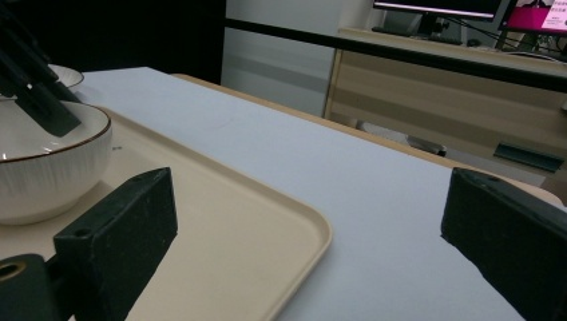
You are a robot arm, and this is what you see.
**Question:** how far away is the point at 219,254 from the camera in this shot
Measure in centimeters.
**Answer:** I'd estimate 19.9 centimeters.

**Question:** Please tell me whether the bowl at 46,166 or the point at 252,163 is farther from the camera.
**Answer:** The point at 252,163 sits farther back.

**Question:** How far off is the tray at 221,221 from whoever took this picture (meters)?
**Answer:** I'd estimate 0.230 meters.

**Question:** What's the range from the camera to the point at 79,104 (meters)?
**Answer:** 0.243 meters.

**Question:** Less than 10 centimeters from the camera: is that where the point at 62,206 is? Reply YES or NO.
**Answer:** NO

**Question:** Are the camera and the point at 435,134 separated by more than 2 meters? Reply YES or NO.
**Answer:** NO

